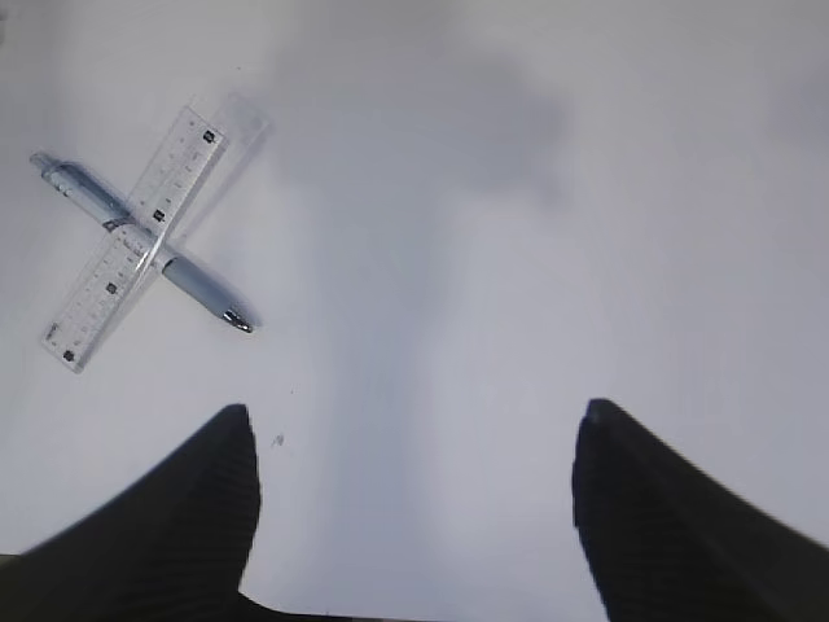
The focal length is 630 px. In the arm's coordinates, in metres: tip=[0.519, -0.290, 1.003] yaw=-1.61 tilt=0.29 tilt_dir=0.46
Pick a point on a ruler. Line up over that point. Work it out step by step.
Ruler: at (143, 240)
Going straight down, the gripper lands at: (460, 268)
Offset right in the picture ≈ -0.165 m
Offset up in the picture ≈ 0.013 m
Picture right, in the arm's axes = (cos(yaw), sin(yaw)) = (cos(-1.61), sin(-1.61)) = (-0.039, -0.999)
Picture up, in the arm's axes = (-sin(yaw), cos(yaw)) = (0.999, -0.039)
Move = offset right * picture right + offset up * picture up = -0.165 * (-0.039, -0.999) + 0.013 * (0.999, -0.039) = (0.019, 0.164) m
Goal = tip + move = (0.519, -0.290) + (0.019, 0.164) = (0.538, -0.126) m
Distance to move = sqrt(0.019^2 + 0.164^2) = 0.165 m
Lined up to begin with (within 0.02 m)? 0.165 >= 0.02, so no
